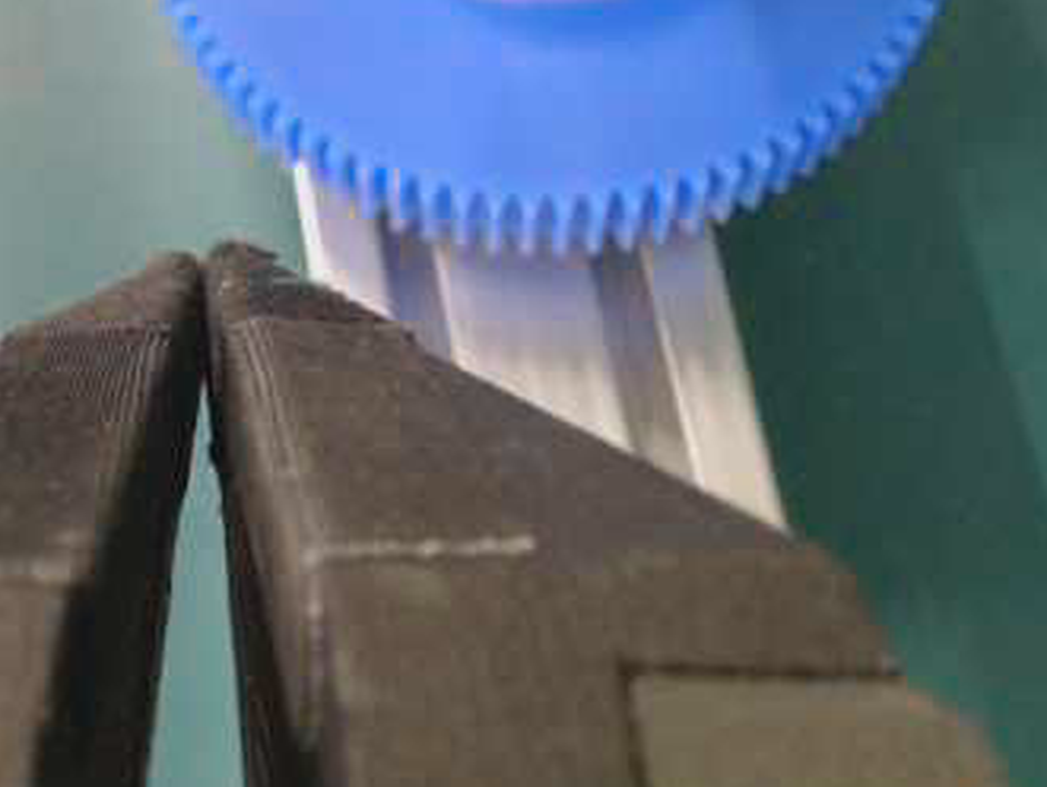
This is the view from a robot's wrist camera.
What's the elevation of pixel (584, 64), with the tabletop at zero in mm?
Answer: It's 50 mm up.
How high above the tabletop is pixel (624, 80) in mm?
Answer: It's 50 mm up.
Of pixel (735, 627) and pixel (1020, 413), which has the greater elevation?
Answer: Pixel (735, 627) is higher.
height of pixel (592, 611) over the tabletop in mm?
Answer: Its height is 235 mm.
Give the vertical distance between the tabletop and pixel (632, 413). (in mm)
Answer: Its height is 22 mm.
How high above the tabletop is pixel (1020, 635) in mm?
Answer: It's 0 mm up.
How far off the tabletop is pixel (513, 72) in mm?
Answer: It's 49 mm up.
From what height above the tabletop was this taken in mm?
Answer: It's 304 mm up.
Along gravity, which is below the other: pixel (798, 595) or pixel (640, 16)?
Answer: Pixel (640, 16) is lower.
